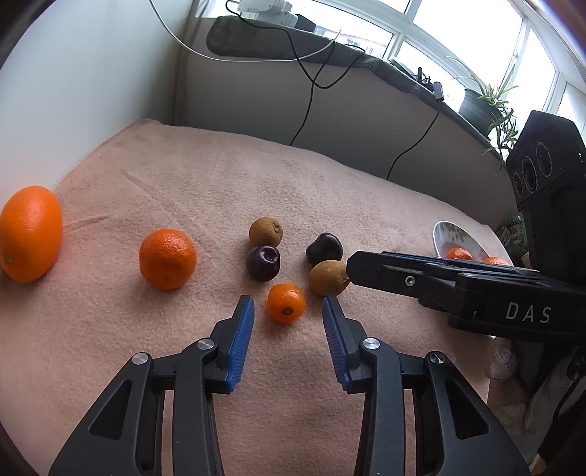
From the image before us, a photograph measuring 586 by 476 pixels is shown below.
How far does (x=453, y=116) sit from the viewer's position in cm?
35.9

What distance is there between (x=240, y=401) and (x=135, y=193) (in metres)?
0.184

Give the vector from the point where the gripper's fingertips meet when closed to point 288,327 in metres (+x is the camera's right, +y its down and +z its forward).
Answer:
(0.000, 0.017, 0.003)

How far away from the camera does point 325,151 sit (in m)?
0.437

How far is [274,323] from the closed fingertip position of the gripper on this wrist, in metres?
0.017

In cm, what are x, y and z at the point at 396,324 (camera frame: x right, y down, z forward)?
(8.5, 6.4, 15.6)

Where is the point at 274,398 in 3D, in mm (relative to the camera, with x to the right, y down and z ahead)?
(-8, 84, 101)

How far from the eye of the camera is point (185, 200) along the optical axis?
0.585ft

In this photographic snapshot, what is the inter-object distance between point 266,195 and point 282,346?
14.3 cm

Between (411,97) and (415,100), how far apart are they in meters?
0.015

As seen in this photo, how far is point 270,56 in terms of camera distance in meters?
0.299

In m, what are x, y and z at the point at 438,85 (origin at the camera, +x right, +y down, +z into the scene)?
(0.344, -0.361, 0.333)

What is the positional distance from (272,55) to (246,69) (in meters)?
0.055

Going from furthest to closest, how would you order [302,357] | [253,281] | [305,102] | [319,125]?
[319,125]
[305,102]
[253,281]
[302,357]

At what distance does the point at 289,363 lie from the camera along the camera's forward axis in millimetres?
118

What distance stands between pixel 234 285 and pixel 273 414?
3.33 inches

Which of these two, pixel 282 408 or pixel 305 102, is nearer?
pixel 282 408

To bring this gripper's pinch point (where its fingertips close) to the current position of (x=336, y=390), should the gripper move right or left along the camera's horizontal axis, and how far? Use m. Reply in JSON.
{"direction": "right", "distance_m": 0.028}

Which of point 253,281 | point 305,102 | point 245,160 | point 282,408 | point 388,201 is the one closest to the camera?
point 282,408

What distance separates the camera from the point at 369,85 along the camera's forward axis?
1.095ft

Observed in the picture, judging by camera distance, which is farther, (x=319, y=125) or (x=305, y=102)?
(x=319, y=125)

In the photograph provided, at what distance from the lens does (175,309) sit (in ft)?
0.389

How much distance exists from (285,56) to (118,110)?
28.9 centimetres

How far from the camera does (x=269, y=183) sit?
0.749 ft

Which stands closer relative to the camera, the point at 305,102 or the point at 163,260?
the point at 163,260

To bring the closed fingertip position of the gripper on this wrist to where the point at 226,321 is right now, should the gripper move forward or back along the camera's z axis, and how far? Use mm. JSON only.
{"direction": "back", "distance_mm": 34}

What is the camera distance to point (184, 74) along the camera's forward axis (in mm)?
313
